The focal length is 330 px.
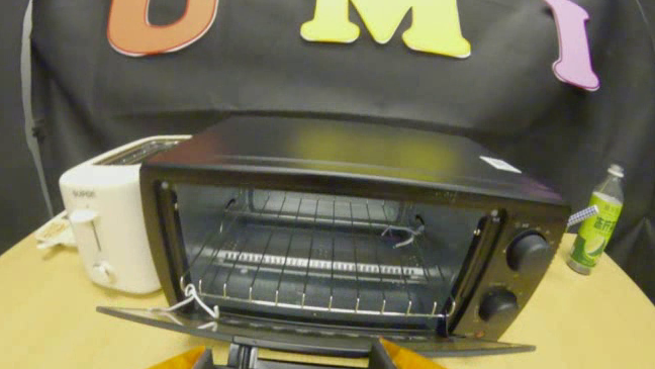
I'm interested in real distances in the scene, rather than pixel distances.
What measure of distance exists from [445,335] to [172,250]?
24.6 cm

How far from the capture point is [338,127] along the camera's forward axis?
0.356 metres

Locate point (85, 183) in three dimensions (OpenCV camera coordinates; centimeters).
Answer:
(-23.9, -1.2, 26.8)

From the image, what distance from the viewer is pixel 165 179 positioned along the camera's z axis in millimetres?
215

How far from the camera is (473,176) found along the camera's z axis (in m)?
0.230

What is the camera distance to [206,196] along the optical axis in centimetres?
30.7

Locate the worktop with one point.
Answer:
(13, 335)

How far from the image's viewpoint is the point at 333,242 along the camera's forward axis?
39.9 centimetres

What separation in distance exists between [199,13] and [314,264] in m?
0.640

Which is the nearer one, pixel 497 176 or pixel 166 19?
pixel 497 176

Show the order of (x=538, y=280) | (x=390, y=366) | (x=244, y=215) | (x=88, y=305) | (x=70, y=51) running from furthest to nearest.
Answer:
(x=70, y=51)
(x=244, y=215)
(x=88, y=305)
(x=538, y=280)
(x=390, y=366)

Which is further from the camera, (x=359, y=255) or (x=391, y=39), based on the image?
(x=391, y=39)

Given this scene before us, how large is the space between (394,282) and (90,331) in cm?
33.4

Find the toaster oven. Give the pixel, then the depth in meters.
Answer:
[348, 235], 0.421 meters

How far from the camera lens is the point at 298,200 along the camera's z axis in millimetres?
453

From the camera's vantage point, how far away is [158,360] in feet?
0.759

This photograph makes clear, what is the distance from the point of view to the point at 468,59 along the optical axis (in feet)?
2.010

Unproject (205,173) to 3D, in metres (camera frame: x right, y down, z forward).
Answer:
(-0.080, -0.010, 0.209)

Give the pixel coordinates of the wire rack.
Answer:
[321, 265]

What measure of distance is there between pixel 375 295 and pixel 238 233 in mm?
198
